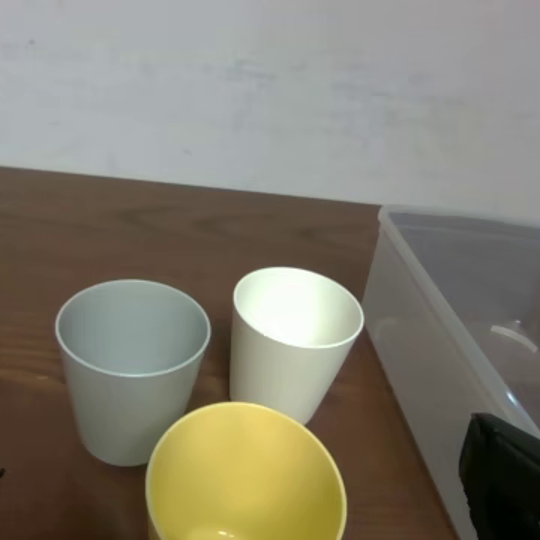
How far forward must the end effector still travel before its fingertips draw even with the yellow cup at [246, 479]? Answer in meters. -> 0.089 m.
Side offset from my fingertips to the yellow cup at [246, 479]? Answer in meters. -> For the yellow cup at [246, 479]: 0.013 m to the right.
